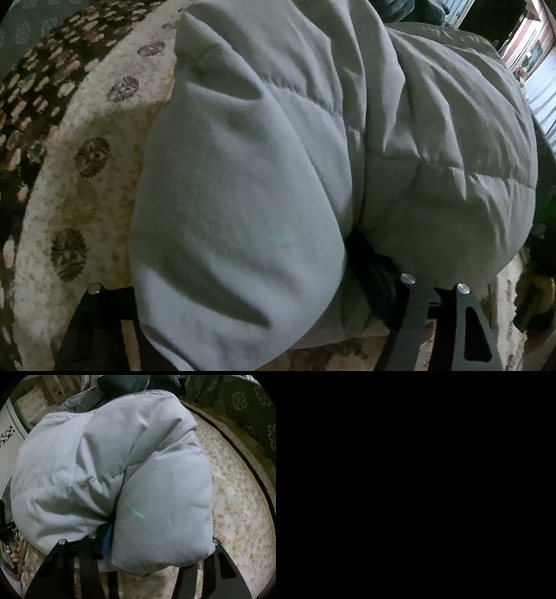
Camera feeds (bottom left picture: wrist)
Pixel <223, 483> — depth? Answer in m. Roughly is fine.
The depth of pixel <223, 483> is 0.14 m.

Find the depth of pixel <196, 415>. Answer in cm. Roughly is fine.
Pixel <196, 415> appears at a camera distance of 28 cm.

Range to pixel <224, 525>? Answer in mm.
The z-distance from the camera to pixel <224, 525> is 104 mm.

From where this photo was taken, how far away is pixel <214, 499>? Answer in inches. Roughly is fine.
From where the picture was taken, pixel <214, 499> is about 5 in away.

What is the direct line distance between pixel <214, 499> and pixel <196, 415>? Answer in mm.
Taking depth into account, pixel <214, 499> and pixel <196, 415> are 333 mm apart.

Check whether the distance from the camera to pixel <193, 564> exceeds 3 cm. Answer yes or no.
yes

